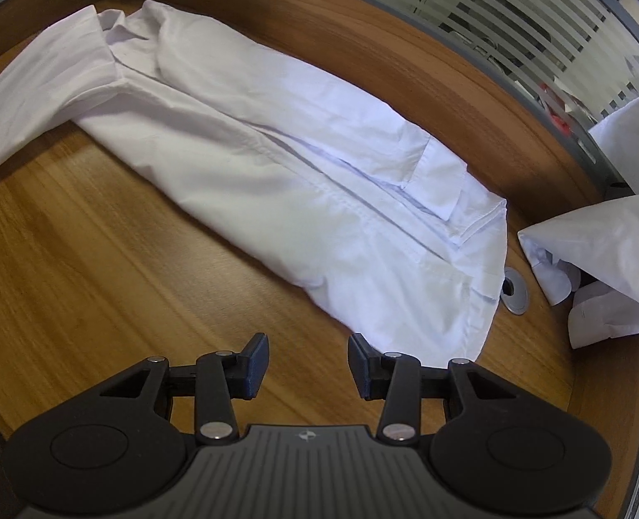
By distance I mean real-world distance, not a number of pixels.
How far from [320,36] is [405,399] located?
480 mm

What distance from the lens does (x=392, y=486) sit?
1.62 inches

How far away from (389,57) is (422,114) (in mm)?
93

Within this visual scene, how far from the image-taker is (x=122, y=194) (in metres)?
0.245

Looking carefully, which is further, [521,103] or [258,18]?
[258,18]

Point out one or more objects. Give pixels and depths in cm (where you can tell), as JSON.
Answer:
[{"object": "white shirt", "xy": [275, 153], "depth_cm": 28.5}, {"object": "round metal cable grommet", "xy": [515, 295]}, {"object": "wooden desk", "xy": [87, 245], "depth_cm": 21.5}]

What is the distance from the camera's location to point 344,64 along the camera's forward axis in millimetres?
397

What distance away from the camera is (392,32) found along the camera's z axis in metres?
0.325

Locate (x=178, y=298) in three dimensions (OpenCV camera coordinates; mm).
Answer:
(-108, 29, 222)

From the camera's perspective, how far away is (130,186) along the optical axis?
0.251 meters

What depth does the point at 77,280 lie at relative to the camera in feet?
0.657

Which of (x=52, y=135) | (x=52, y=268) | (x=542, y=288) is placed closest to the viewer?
(x=52, y=268)

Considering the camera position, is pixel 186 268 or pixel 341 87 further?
pixel 341 87

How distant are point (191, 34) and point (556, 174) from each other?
538mm

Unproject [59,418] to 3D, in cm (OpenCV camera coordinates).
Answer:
(-5.8, 3.5, 4.5)

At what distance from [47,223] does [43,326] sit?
4.05 inches

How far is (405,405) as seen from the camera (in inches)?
2.64

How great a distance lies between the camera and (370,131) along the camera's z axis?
33.9 cm
